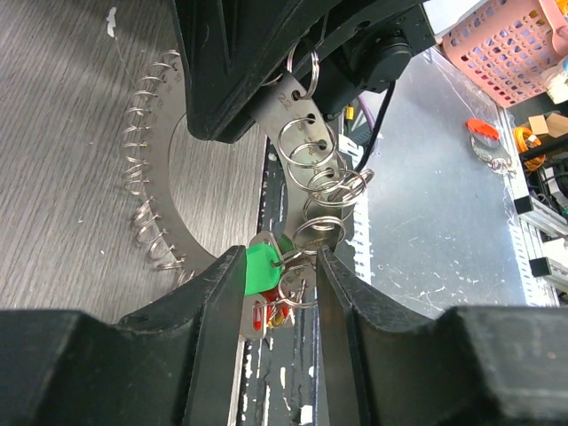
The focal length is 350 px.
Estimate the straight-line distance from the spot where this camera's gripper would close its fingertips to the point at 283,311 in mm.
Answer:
38

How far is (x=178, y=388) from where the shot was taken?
62 millimetres

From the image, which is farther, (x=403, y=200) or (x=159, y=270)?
(x=403, y=200)

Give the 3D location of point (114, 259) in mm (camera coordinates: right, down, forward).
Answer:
(-108, 29, 220)

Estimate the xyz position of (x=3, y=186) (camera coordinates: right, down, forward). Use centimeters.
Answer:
(-16.2, -1.6, 19.9)

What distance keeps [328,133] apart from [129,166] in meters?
0.17

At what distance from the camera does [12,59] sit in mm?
225

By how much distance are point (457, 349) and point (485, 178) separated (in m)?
0.64

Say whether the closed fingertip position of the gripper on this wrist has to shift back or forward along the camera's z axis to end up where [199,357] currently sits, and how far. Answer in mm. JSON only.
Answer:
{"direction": "back", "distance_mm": 80}

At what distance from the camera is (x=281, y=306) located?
170mm

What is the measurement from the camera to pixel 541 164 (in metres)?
3.35

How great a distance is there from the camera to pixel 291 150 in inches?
5.47

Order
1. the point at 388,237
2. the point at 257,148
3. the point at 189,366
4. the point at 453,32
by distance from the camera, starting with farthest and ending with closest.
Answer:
the point at 453,32, the point at 388,237, the point at 257,148, the point at 189,366

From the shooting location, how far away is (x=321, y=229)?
144 millimetres

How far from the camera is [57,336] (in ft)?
0.11

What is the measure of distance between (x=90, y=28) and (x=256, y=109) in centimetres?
20.4

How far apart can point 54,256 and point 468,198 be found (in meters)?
0.53

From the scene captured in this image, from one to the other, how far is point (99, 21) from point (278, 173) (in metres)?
0.19

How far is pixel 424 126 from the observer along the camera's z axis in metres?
0.52

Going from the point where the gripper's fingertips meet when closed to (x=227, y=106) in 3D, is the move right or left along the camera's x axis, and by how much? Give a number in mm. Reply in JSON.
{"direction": "left", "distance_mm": 21}

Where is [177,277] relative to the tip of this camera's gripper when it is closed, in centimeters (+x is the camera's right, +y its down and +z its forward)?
(-7.1, 2.6, 8.9)

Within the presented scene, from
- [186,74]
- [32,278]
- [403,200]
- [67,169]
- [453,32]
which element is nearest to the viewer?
[186,74]

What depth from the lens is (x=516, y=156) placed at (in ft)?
2.39

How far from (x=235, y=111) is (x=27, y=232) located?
0.486 feet

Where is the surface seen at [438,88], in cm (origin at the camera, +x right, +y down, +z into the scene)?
(26.9, -22.0, 60.1)

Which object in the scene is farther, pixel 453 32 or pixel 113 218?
pixel 453 32

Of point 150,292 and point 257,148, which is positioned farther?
point 257,148
